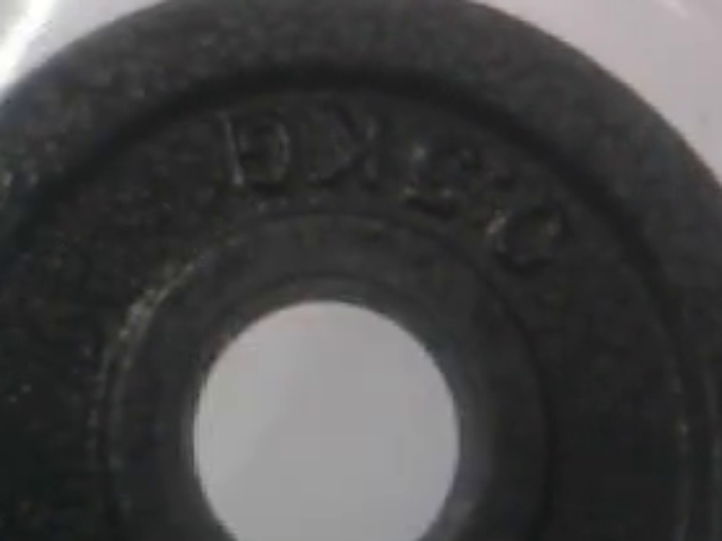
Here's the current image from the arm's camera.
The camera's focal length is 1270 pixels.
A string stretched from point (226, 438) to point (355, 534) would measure 0.9 inches.
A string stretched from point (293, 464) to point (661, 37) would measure 3.3 inches.
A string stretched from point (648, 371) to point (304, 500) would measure 3.9 inches.
